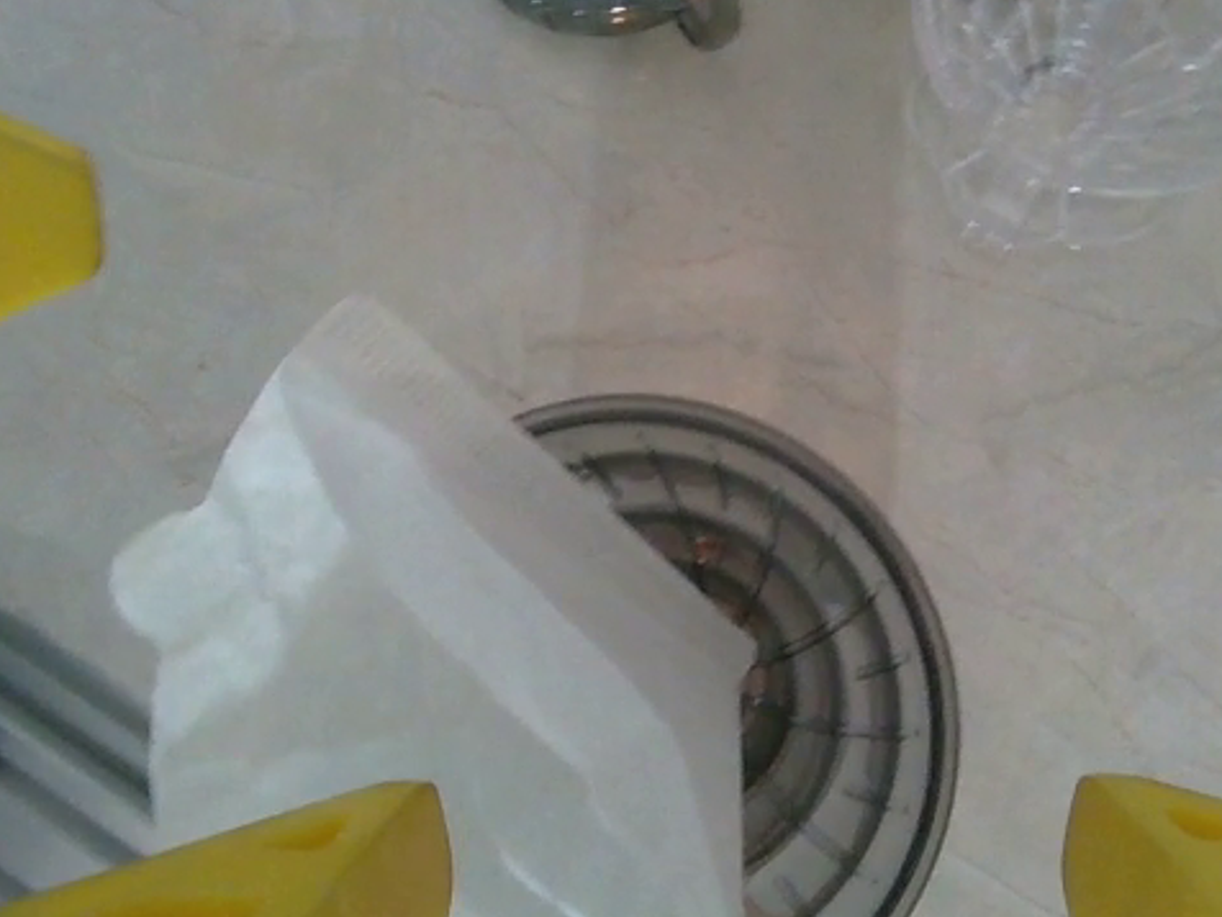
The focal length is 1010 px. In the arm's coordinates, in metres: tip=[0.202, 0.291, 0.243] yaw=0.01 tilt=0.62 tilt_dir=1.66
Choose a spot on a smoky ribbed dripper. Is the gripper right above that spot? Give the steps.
Smoky ribbed dripper: at (838, 681)
Where the gripper would land: (779, 718)
Error right in the image ~ 0.011 m
Error up in the image ~ 0.008 m
Image right, in the arm's axes = (cos(yaw), sin(yaw)) = (cos(0.01), sin(0.01)) = (1.000, 0.010)
Image up, in the arm's axes = (-sin(yaw), cos(yaw)) = (-0.010, 1.000)
Move = error right * image right + error up * image up = 0.011 * (1.000, 0.010) + 0.008 * (-0.010, 1.000) = (0.011, 0.008) m
New position = tip + move = (0.202, 0.291) + (0.011, 0.008) = (0.213, 0.299) m
Length of the move = sqrt(0.011**2 + 0.008**2) = 0.014 m
Lined up (within 0.02 m)? 0.014 < 0.02, so yes
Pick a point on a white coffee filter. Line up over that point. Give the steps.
White coffee filter: at (437, 681)
Where the gripper would land: (779, 718)
Error right in the image ~ -0.045 m
Error up in the image ~ 0.010 m
Image right, in the arm's axes = (cos(yaw), sin(yaw)) = (cos(0.01), sin(0.01)) = (1.000, 0.010)
Image up, in the arm's axes = (-sin(yaw), cos(yaw)) = (-0.010, 1.000)
Move = error right * image right + error up * image up = -0.045 * (1.000, 0.010) + 0.010 * (-0.010, 1.000) = (-0.045, 0.010) m
New position = tip + move = (0.202, 0.291) + (-0.045, 0.010) = (0.157, 0.301) m
Length of the move = sqrt((-0.045)**2 + 0.010**2) = 0.046 m
Already lined up (within 0.02 m)? 0.046 >= 0.02, so no
